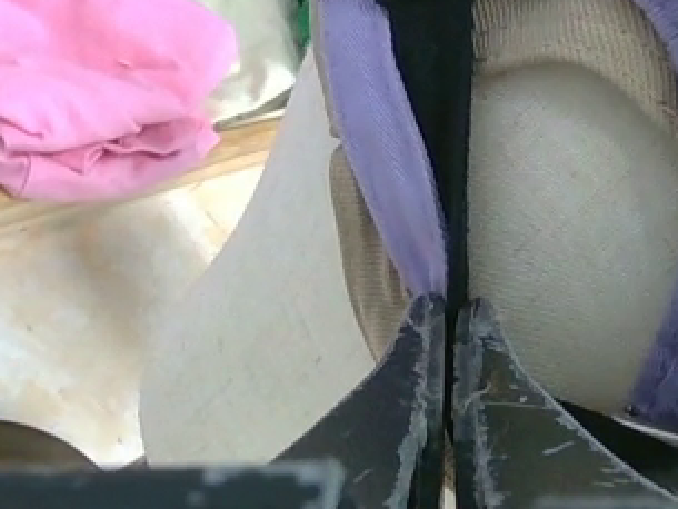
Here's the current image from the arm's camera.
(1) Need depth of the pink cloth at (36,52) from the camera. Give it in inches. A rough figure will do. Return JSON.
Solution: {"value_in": 17}
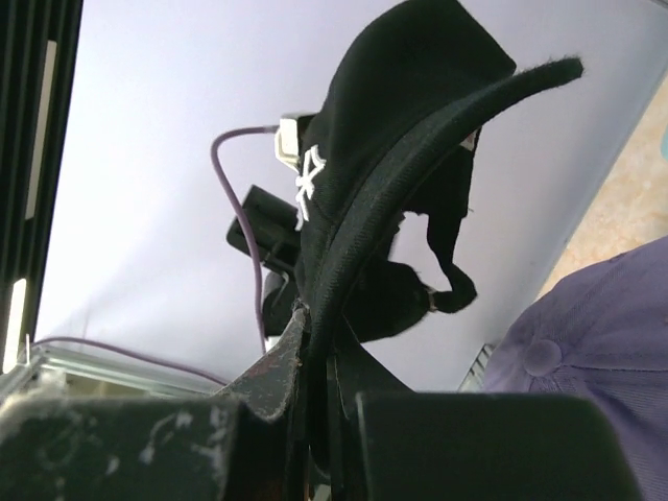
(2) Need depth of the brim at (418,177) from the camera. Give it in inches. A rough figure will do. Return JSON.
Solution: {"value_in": 4}
